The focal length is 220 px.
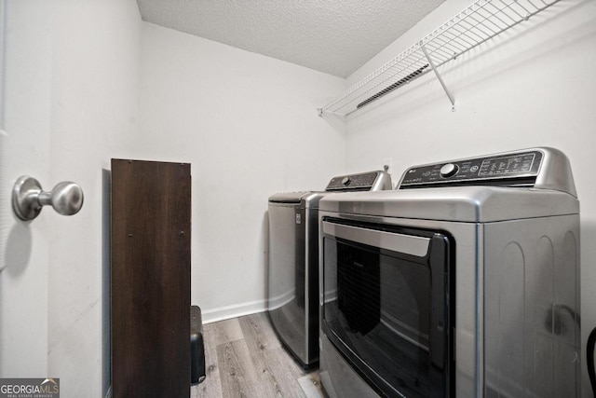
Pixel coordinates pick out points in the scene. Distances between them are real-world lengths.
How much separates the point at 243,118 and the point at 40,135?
159cm

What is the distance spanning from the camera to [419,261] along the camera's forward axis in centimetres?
61

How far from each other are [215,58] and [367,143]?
1456mm

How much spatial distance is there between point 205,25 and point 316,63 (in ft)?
3.14

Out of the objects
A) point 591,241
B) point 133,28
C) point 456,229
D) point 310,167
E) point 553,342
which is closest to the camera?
point 456,229

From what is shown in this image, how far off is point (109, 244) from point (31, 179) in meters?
0.86

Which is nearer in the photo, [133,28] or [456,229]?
[456,229]

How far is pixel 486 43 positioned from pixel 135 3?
6.78 ft

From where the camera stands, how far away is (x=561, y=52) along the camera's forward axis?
94 cm

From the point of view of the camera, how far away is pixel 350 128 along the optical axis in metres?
2.25

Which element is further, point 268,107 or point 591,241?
point 268,107

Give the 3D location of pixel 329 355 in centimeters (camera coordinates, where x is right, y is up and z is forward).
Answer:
(14, -72, 103)

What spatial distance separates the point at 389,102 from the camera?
5.89ft

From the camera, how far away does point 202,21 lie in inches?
62.1

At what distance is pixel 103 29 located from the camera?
95 cm

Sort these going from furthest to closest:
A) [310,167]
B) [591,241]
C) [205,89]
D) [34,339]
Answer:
[310,167] > [205,89] > [591,241] > [34,339]

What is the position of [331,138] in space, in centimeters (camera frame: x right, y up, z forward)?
(34, 61, 226)

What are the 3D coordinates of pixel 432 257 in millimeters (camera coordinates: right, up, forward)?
(349, -152, 578)

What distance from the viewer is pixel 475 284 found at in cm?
51

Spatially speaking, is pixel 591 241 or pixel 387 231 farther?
pixel 591 241

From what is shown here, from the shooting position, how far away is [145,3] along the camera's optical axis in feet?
4.68

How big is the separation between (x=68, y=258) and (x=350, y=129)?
218cm

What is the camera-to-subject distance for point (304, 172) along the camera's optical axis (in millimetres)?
2137
